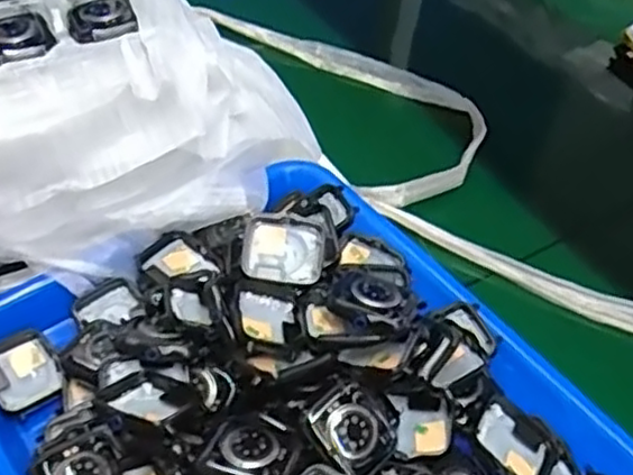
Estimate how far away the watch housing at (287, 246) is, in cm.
41.3
